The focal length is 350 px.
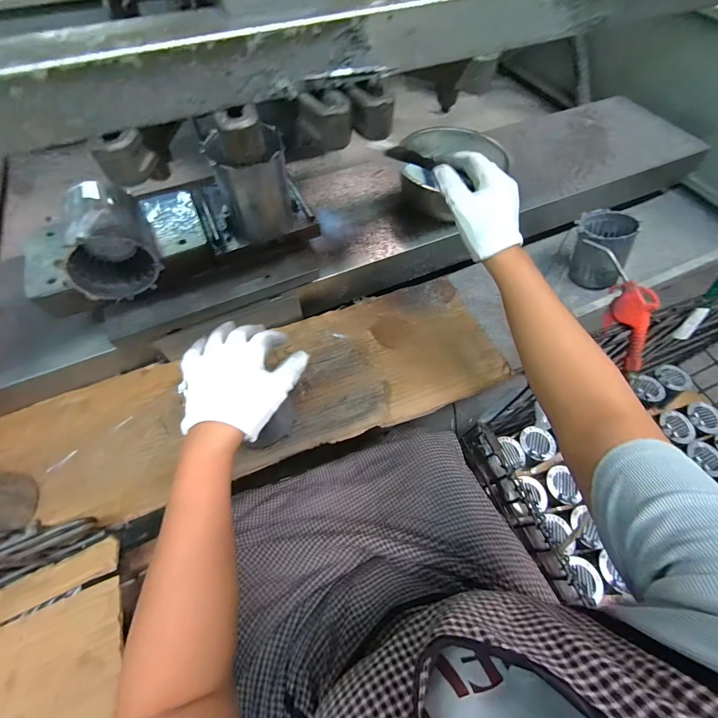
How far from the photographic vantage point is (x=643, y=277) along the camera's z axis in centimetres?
67.7

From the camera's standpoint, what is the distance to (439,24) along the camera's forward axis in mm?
251

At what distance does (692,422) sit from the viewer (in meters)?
0.966

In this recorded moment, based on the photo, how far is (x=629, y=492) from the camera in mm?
269

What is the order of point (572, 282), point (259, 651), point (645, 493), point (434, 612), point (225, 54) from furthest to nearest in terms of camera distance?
point (572, 282)
point (259, 651)
point (434, 612)
point (645, 493)
point (225, 54)

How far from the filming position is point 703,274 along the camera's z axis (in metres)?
0.706

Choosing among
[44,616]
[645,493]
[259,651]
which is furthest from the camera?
[259,651]

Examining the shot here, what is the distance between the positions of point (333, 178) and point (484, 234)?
433 millimetres

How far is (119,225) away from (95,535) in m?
0.375

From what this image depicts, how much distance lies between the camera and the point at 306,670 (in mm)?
399

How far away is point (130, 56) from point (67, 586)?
1.663ft

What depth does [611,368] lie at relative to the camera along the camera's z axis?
35.1 cm

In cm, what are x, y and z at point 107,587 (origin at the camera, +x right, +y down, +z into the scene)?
(-27.8, 25.1, 38.9)

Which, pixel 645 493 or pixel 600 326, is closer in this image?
pixel 645 493

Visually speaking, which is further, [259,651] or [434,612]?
[259,651]

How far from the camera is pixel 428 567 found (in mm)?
471

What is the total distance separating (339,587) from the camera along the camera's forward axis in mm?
488

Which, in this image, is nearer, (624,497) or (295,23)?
(295,23)

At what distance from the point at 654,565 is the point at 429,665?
161 millimetres

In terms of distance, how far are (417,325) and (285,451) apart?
10.75 inches

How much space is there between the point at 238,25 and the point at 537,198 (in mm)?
583

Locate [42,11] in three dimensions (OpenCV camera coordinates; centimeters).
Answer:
(-38.0, -41.7, 39.9)

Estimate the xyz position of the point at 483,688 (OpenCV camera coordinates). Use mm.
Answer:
(78, 208, 226)
